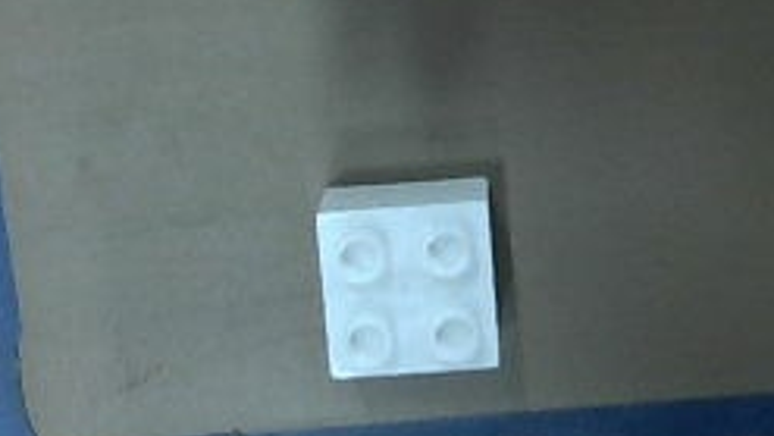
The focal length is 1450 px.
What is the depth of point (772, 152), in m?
0.281
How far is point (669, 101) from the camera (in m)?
0.280
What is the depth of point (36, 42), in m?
0.279
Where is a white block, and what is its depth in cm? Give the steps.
Location: (408, 268)
Opposite edges: (401, 183), (414, 371)
Span in pixels = sqrt((414 - 401)^2 + (371 - 183)^2) = 188 px
Physical span ≈ 3.5 cm
Distance = focal length * physical span / span in pixels = 1450 * 3.5 / 188 = 27.0 cm
